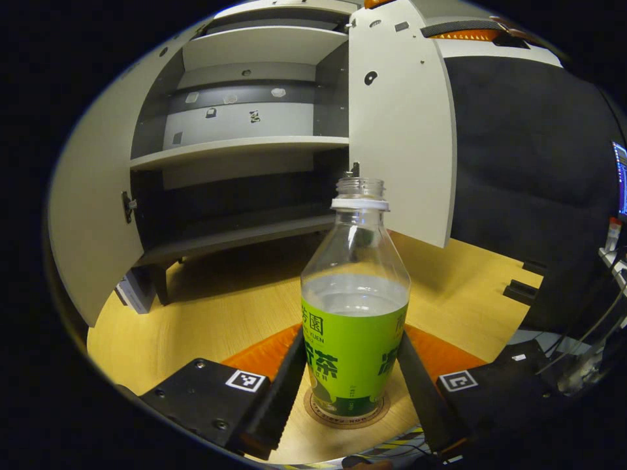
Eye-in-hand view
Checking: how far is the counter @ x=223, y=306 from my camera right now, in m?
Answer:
0.42 m.
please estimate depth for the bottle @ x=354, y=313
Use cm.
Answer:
9 cm.
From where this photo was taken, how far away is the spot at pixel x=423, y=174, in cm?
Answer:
25 cm.
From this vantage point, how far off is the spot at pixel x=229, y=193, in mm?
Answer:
592 mm.
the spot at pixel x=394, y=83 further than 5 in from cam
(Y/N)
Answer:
Y.
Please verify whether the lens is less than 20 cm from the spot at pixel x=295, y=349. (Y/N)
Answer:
Y.
